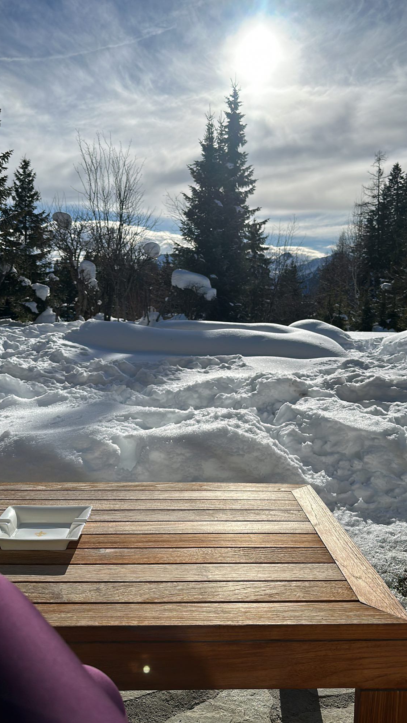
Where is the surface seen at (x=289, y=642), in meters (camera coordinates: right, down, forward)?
(0.21, 0.68, 1.12)

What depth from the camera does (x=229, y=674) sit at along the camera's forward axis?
3.75ft

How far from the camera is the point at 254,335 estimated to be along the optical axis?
639cm

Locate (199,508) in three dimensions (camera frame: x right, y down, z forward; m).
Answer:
(-0.01, 0.57, 1.78)

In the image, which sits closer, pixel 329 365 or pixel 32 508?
pixel 32 508

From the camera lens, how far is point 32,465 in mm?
3215

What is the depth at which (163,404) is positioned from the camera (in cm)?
429

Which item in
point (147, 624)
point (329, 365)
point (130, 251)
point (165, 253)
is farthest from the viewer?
point (165, 253)

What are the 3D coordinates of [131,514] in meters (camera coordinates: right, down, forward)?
(-0.27, 0.57, 1.72)

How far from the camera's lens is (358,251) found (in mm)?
26623

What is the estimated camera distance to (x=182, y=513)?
1.73 m

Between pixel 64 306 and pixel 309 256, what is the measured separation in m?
13.6

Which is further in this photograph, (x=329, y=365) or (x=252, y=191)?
(x=252, y=191)

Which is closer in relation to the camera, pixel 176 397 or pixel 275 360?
pixel 176 397

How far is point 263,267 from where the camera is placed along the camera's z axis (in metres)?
20.5

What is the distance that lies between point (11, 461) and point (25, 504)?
1652mm

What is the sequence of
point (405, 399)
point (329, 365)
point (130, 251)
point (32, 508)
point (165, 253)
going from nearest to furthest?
point (32, 508) → point (405, 399) → point (329, 365) → point (130, 251) → point (165, 253)

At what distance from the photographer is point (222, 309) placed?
16891mm

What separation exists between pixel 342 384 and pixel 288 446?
108 cm

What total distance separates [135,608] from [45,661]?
2.51 ft

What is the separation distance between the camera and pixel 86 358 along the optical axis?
5355mm

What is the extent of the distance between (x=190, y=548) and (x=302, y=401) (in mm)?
2759

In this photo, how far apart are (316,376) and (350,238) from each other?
29.3 metres
